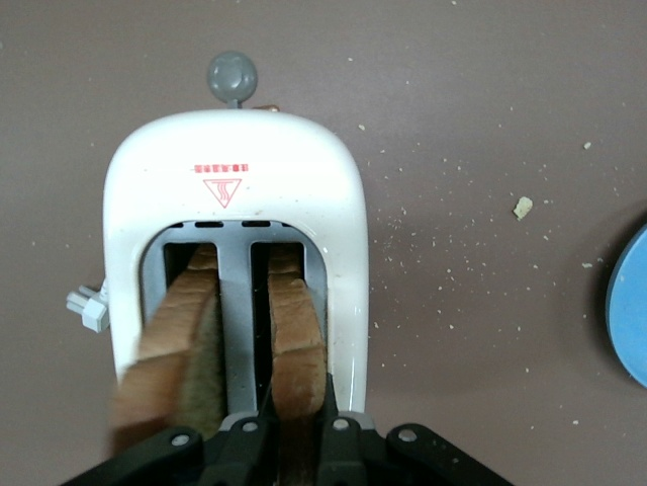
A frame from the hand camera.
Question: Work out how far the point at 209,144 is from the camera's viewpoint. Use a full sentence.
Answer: Seen from the camera, the point at 209,144 lies at a depth of 17.4 centimetres.

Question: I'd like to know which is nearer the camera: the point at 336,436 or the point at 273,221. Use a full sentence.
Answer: For the point at 336,436 versus the point at 273,221, closer to the camera is the point at 336,436.

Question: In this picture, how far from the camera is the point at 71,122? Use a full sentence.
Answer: The point at 71,122 has a depth from the camera of 32.2 centimetres.

